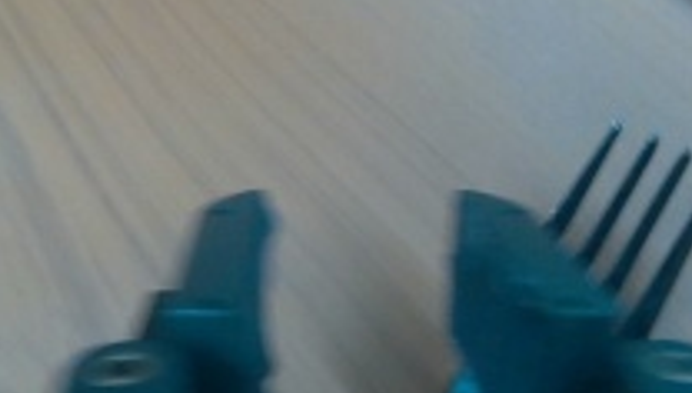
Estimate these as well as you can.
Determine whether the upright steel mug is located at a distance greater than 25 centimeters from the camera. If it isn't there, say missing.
missing

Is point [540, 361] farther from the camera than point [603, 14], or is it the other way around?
point [603, 14]

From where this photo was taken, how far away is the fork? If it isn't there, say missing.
12.9 centimeters

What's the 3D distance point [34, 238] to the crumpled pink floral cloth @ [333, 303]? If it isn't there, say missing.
missing

